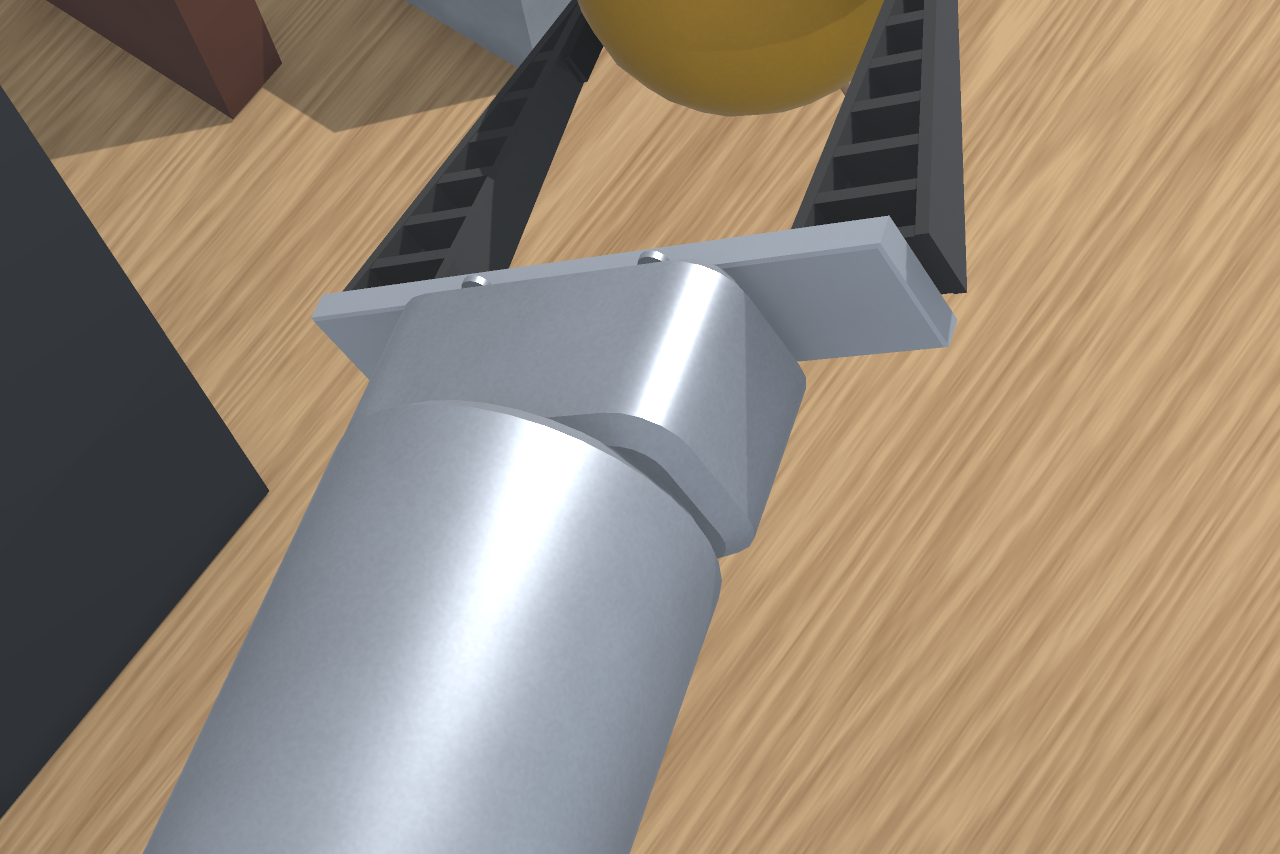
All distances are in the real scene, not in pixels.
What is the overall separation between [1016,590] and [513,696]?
114.3 cm

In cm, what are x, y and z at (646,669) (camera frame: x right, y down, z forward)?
(0.1, 3.2, 29.4)

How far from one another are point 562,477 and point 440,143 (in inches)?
50.37

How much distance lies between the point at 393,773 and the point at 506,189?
0.447ft

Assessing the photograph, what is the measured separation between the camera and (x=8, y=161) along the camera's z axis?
1.022 metres

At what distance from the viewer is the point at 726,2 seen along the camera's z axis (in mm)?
356

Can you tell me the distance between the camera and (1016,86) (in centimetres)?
152.9

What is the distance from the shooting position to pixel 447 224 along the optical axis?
376 millimetres

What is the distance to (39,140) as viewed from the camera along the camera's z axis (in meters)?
1.578

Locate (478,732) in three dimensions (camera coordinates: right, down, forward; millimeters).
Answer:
(-20, 38, 274)

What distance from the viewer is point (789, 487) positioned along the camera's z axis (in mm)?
1430

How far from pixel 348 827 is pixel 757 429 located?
0.284 feet

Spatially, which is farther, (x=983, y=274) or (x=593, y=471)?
(x=983, y=274)

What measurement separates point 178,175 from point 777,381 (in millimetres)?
1295

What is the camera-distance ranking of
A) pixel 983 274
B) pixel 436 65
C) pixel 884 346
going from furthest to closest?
pixel 436 65 > pixel 983 274 > pixel 884 346

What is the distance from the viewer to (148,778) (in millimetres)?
1390

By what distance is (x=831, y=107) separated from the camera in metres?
1.535

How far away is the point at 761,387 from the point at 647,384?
0.022m

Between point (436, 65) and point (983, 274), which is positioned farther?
point (436, 65)

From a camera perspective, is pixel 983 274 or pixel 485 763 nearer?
pixel 485 763

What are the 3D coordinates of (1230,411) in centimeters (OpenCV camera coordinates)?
(38.1, -1.0, 142.5)

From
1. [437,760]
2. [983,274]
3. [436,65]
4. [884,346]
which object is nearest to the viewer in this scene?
[437,760]

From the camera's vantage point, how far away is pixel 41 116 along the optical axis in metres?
1.586
